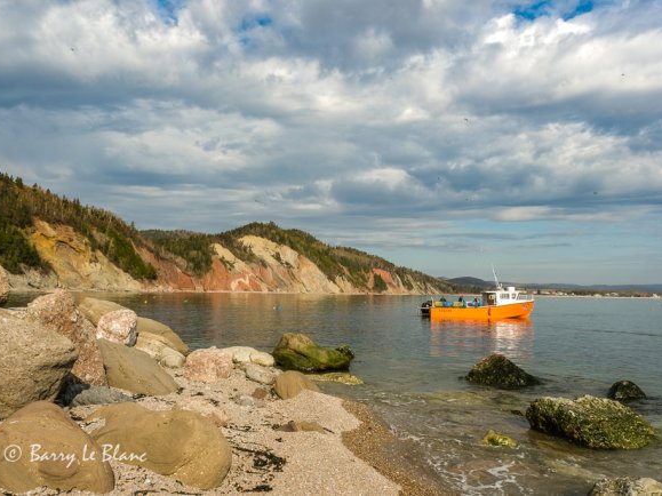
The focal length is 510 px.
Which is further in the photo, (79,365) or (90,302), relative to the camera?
(90,302)

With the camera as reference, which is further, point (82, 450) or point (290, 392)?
point (290, 392)

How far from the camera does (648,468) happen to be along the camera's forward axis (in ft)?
43.7

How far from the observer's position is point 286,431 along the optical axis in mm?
13271

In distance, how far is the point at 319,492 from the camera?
31.5 feet

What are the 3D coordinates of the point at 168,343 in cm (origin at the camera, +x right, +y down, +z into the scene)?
(-757, 447, 2398)

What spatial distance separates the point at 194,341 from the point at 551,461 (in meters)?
25.9

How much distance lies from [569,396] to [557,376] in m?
5.11

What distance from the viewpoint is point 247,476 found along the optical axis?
9765 millimetres

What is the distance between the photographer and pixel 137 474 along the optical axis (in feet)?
28.0

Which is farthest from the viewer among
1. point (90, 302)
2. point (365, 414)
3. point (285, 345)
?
point (285, 345)

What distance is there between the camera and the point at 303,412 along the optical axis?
16.4 m

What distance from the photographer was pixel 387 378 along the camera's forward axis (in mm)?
25062

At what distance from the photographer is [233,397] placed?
16.9 meters

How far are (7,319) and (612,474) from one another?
1439 centimetres

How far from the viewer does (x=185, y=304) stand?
6785 cm

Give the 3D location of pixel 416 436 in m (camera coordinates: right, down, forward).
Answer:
(2.61, 5.72, 15.42)

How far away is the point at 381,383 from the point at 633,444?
1110 cm

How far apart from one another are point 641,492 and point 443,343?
30.9 metres

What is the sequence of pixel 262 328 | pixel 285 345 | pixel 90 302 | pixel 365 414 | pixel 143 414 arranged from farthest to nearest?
pixel 262 328
pixel 285 345
pixel 90 302
pixel 365 414
pixel 143 414

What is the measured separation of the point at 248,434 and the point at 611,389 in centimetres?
1750

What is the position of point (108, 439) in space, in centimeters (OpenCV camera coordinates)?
(-393, 339, 909)

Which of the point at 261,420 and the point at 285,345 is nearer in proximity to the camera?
the point at 261,420
